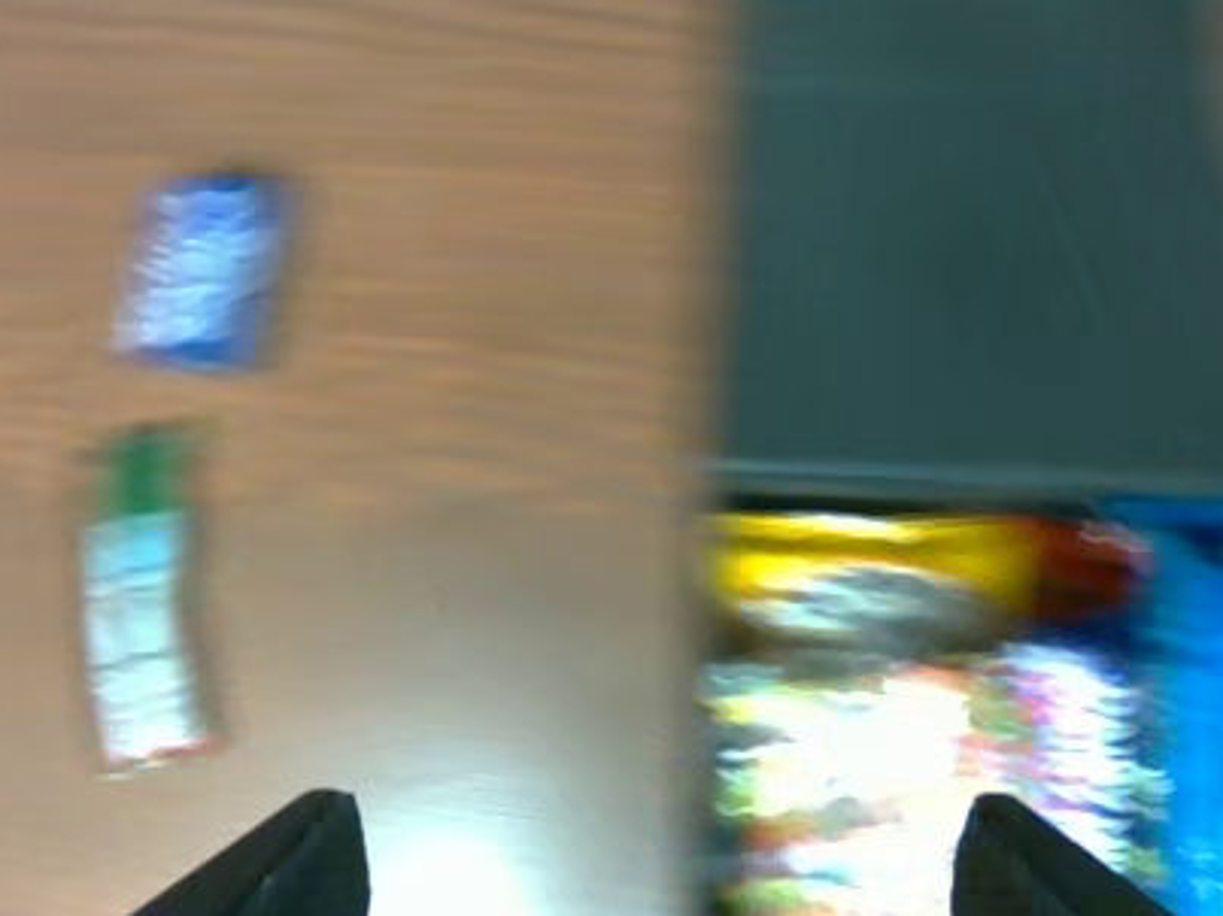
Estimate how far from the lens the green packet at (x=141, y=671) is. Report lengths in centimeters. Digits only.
41
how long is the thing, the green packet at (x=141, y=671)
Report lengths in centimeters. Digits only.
14
